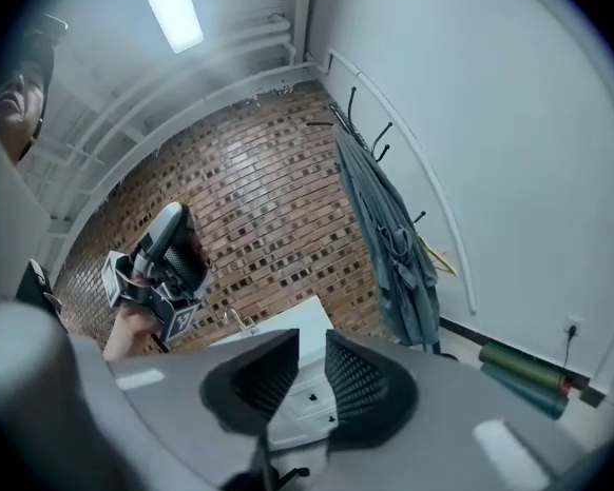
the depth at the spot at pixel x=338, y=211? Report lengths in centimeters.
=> roughly 106.1 centimeters
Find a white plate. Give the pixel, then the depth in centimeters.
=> The camera can't see the white plate from here.
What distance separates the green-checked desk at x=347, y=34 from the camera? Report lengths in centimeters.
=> The camera can't see the green-checked desk from here.
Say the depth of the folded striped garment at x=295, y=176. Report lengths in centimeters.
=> I don't see a folded striped garment.
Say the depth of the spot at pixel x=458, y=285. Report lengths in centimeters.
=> roughly 79.5 centimeters
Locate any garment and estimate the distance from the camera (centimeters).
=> x=390, y=247, 48.4 centimeters
